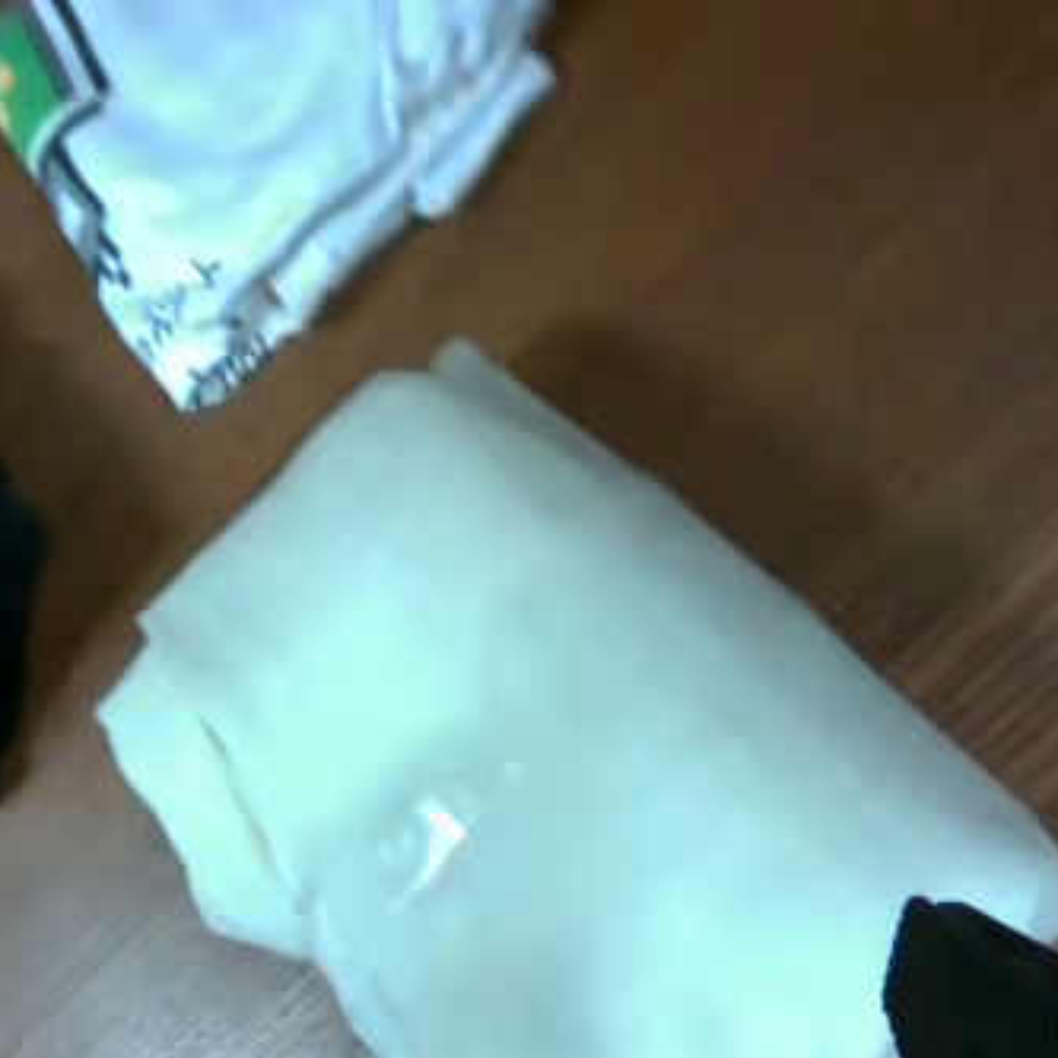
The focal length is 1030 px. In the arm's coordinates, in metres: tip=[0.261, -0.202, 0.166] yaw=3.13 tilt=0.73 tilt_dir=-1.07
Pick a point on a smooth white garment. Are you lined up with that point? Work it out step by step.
Smooth white garment: pixel (538, 779)
Where the gripper would land if it went straight down: (652, 857)
Offset right in the image: about -0.023 m
Offset up in the image: about 0.014 m
Image right, in the arm's axes = (cos(yaw), sin(yaw)) = (cos(3.13), sin(3.13)) = (-1.000, 0.012)
Image up, in the arm's axes = (-sin(yaw), cos(yaw)) = (-0.012, -1.000)
Move = offset right * image right + offset up * image up = -0.023 * (-1.000, 0.012) + 0.014 * (-0.012, -1.000) = (0.023, -0.014) m
Goal = tip + move = (0.261, -0.202) + (0.023, -0.014) = (0.284, -0.216) m
Length of the move = sqrt(0.023^2 + (-0.014)^2) = 0.027 m
Lined up (within 0.02 m)? 0.027 >= 0.02, so no
